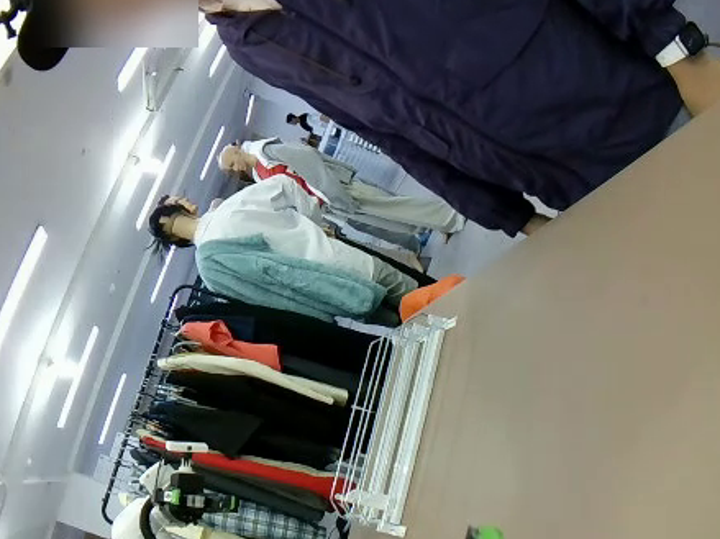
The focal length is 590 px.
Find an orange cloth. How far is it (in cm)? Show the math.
Location: (212, 335)
Edges: (183, 328), (278, 354)
Apparent span = sqrt((278 - 183)^2 + (354 - 328)^2) = 98 px
Real span: about 33.3 cm
Distance = focal length * real span / apparent span = 590 * 33.3 / 98 = 200.5 cm
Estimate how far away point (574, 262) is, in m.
0.669
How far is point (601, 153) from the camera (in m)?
0.650
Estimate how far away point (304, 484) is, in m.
1.804
